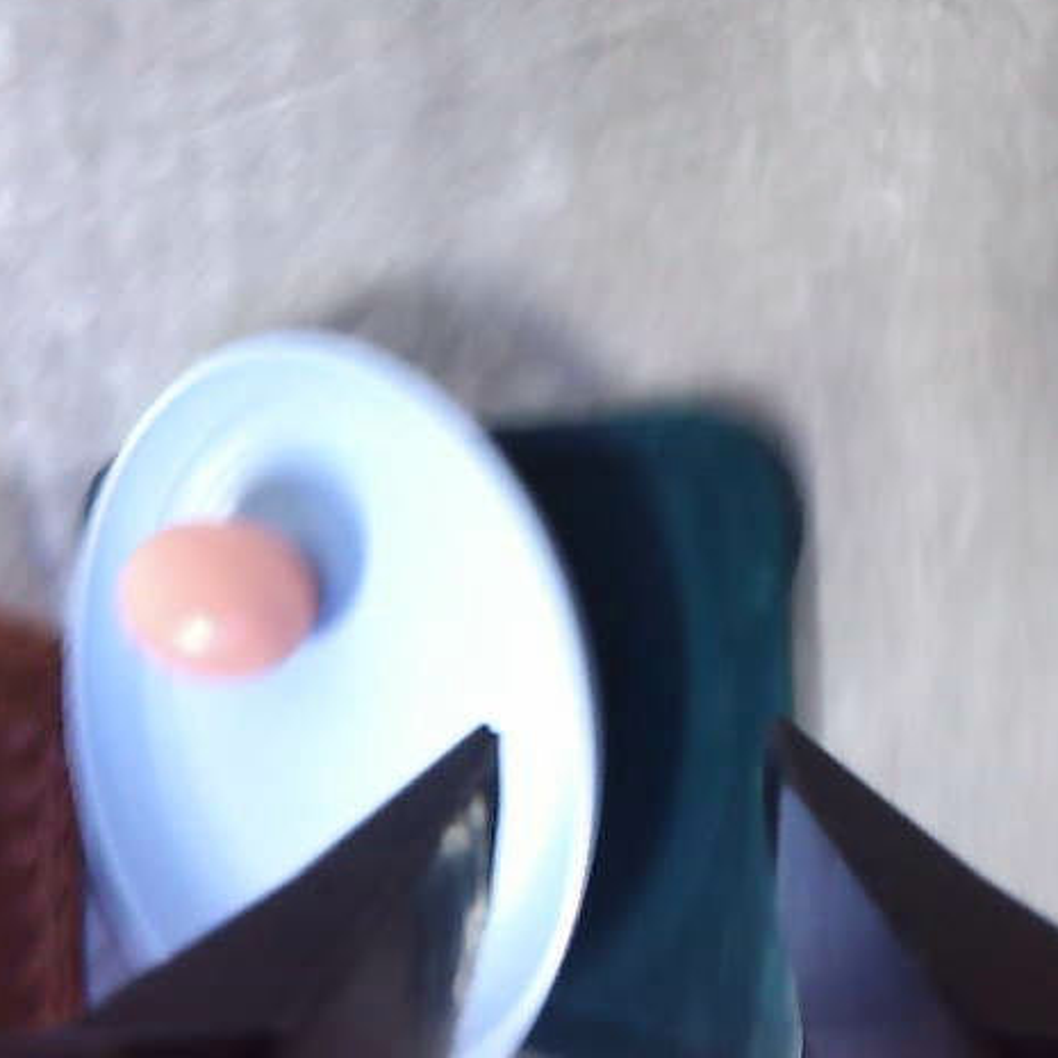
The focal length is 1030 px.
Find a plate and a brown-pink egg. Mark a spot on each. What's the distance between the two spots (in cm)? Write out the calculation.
Plate: at (212, 786), depth ~ 31.9 cm
Brown-pink egg: at (217, 597), depth ~ 26.4 cm
Difference across the image ~ 6.7 cm
Depth difference = 31.9 - 26.4 = 5.5 cm
Distance = sqrt(difference across the image**2 + depth difference**2) = sqrt(6.7**2 + 5.5**2) = 8.7 cm
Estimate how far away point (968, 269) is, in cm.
19.6
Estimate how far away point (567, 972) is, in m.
0.248
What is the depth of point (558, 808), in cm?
23.9
